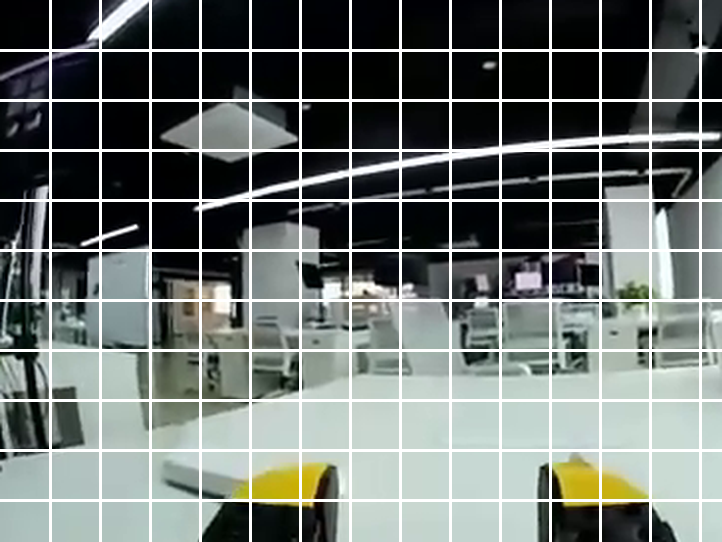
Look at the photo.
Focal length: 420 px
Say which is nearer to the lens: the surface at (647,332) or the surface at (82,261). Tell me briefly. The surface at (647,332), it seems.
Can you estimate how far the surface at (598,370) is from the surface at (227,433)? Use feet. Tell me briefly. Approximately 9.3ft.
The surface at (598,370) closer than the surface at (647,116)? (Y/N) Y.
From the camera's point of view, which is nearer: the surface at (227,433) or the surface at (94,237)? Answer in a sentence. The nearer one is the surface at (227,433).
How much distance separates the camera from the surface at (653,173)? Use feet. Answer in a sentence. That's 14.8ft.
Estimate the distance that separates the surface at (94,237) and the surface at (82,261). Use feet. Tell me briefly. Just about 1.4ft.
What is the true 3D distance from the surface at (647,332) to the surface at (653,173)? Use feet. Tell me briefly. ~10.2ft
